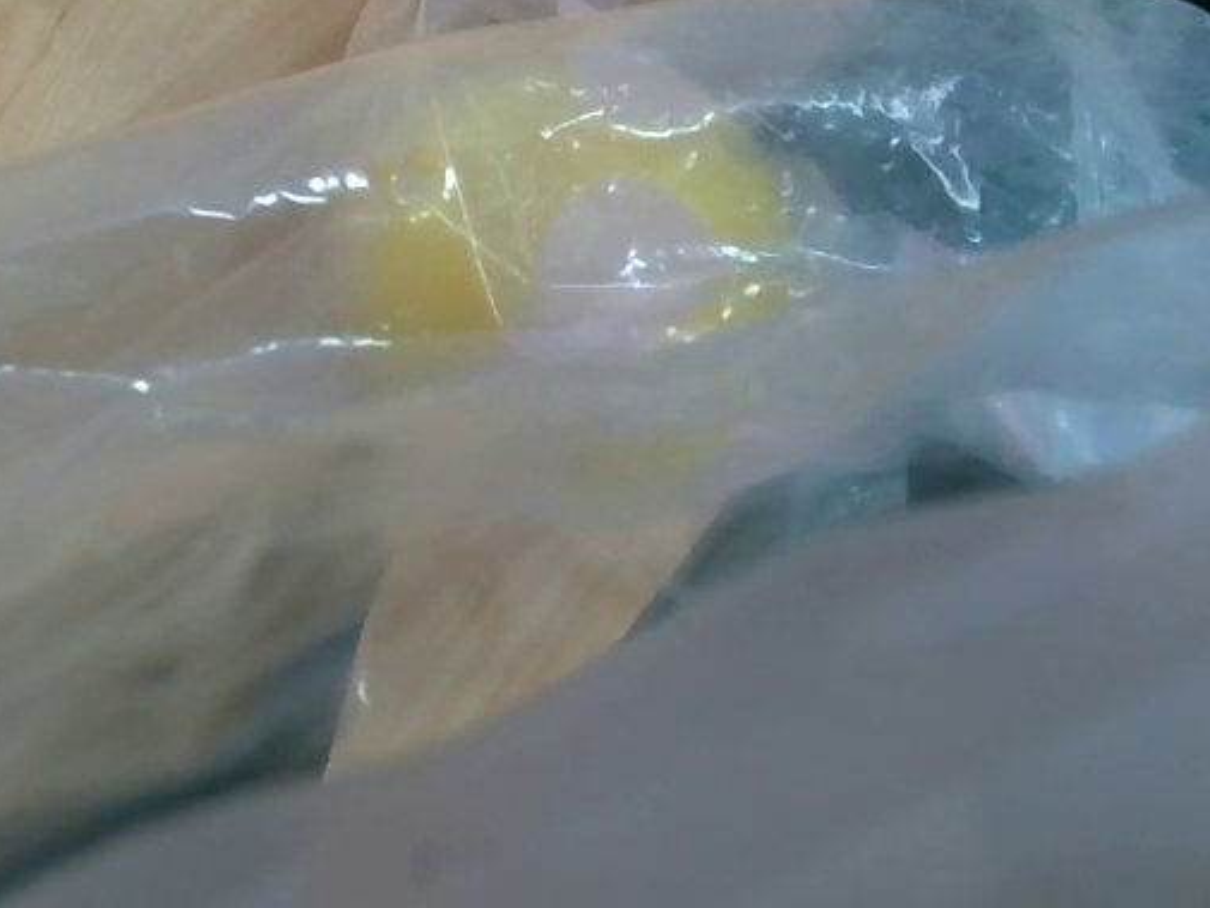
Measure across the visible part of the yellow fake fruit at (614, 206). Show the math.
Real span ~ 7.6 cm
Edges: (368, 205), (785, 208)
Span in pixels = sqrt((785 - 368)**2 + (208 - 205)**2) = 417 px
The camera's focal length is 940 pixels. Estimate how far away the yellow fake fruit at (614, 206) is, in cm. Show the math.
Distance from the camera = focal length * real span / span in pixels = 940 * 7.6 / 417 = 17.1 cm
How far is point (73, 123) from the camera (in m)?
0.150
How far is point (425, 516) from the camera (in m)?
0.172
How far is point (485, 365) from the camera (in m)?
0.172
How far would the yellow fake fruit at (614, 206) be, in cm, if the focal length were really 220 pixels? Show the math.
Distance from the camera = focal length * real span / span in pixels = 220 * 7.6 / 417 = 4.0 cm
